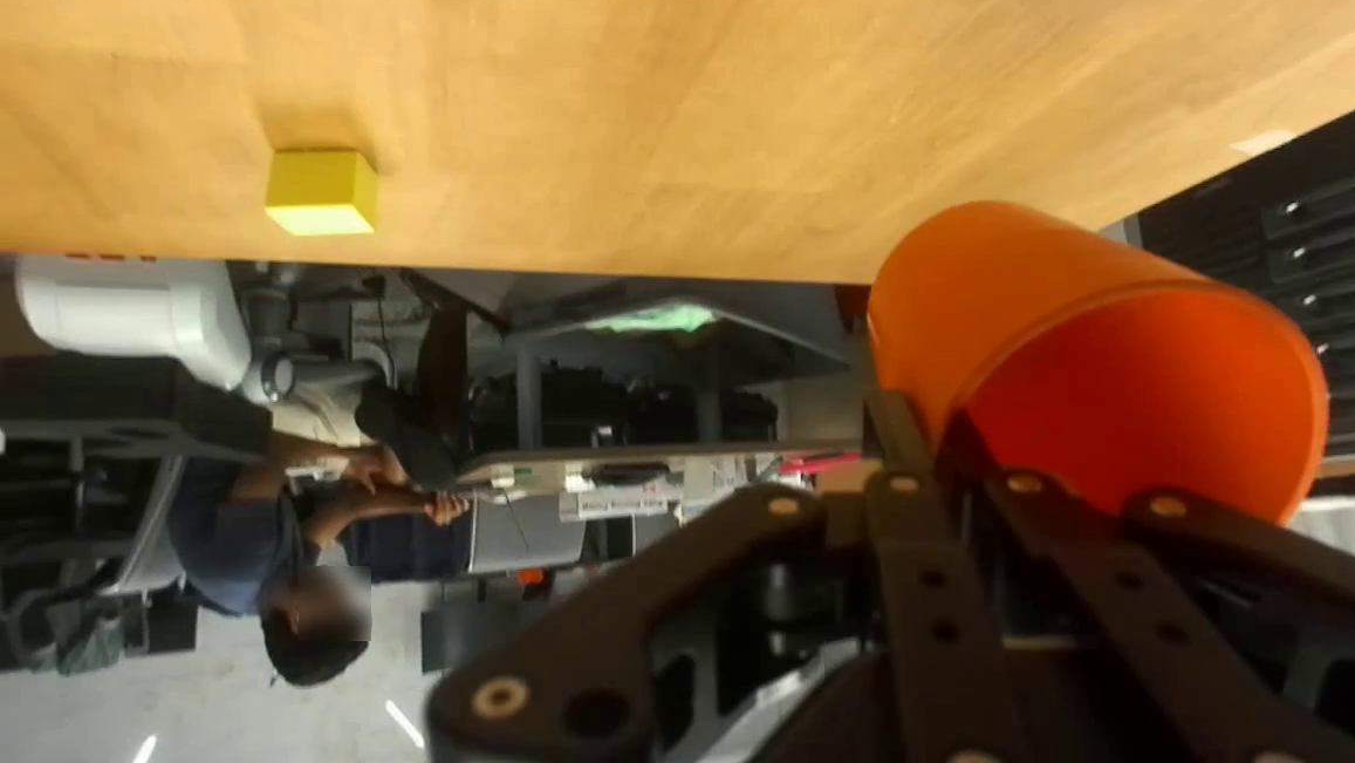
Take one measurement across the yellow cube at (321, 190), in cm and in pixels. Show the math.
Actual span: about 3.5 cm
Edge pixels: (321, 150), (321, 236)
Span in pixels = 236 - 150 = 86 px
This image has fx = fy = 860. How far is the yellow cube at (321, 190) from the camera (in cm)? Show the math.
Distance from the camera = focal length * actual span / span in pixels = 860 * 3.5 / 86 = 35.0 cm
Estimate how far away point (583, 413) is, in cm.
288.5
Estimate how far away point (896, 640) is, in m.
0.087
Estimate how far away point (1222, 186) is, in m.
1.426
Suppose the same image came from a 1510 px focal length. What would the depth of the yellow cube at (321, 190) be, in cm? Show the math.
Distance from the camera = focal length * actual span / span in pixels = 1510 * 3.5 / 86 = 61.5 cm
